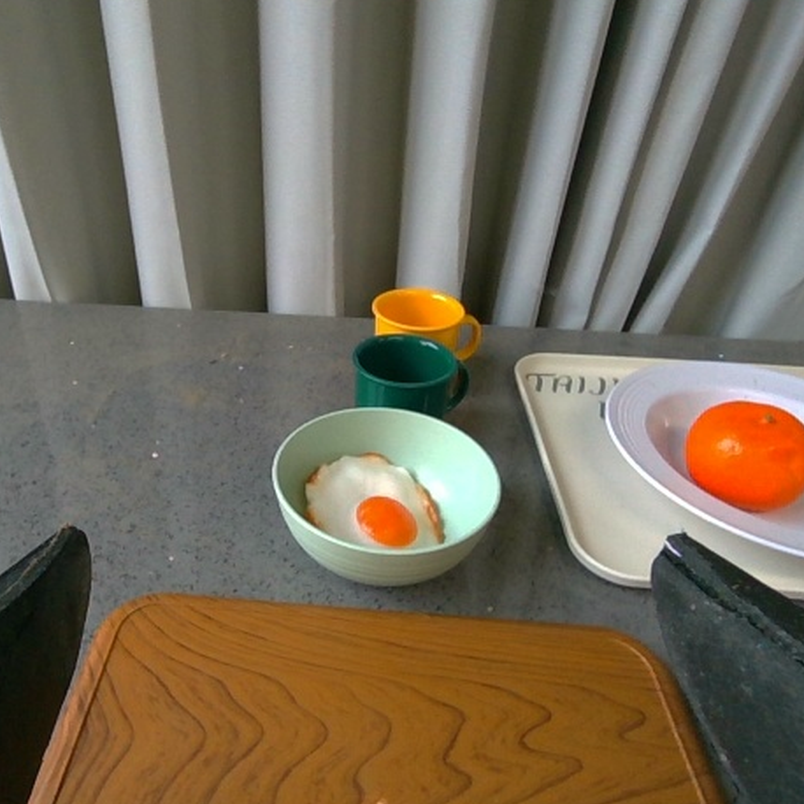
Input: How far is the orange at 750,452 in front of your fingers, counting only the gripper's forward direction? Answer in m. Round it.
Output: 0.27
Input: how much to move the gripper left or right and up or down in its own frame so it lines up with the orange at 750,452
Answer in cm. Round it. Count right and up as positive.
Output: [26, -17]
